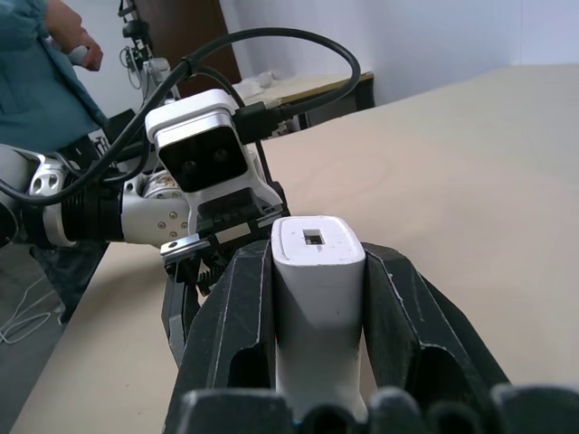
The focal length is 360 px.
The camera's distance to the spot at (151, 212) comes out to 281 mm.
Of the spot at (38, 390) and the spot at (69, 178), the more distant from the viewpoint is the spot at (69, 178).
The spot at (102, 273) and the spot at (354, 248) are 348 mm apart.
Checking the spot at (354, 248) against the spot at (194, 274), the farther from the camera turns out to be the spot at (194, 274).
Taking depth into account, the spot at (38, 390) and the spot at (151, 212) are 138 mm apart.
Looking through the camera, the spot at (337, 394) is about 92 mm away.
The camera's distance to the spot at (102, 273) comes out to 364 mm.
